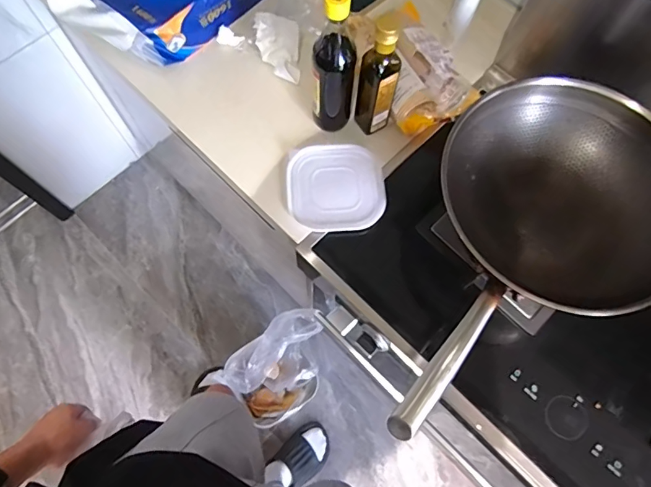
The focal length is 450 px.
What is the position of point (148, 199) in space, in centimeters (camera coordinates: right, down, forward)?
(-65.3, -16.3, 164.7)

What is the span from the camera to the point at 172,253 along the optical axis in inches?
62.81

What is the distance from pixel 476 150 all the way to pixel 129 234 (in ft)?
4.396

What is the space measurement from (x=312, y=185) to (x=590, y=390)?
51.8cm

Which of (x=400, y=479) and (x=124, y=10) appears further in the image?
(x=400, y=479)

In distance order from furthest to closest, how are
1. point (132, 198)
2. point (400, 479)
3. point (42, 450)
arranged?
point (132, 198) > point (400, 479) > point (42, 450)

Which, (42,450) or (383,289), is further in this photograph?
(383,289)

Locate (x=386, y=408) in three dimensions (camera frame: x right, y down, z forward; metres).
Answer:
(0.189, 0.511, 1.386)

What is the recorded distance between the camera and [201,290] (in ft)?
5.048

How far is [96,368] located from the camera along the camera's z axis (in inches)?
57.75

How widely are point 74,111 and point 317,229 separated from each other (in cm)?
107.2

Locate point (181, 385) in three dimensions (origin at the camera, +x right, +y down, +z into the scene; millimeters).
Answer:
(-469, 461, 1452)

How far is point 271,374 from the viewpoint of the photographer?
116.1 cm

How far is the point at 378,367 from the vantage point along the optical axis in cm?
78.3

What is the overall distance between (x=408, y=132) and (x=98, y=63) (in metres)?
1.011

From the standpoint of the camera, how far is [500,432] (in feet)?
2.074

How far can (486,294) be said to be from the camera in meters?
0.525

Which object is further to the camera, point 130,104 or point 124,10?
point 130,104

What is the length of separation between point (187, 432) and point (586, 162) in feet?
2.271

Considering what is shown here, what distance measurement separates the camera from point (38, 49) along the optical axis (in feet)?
3.732

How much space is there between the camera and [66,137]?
1426mm

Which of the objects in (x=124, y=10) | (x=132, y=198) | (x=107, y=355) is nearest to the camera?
(x=124, y=10)

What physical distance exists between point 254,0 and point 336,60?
326 mm
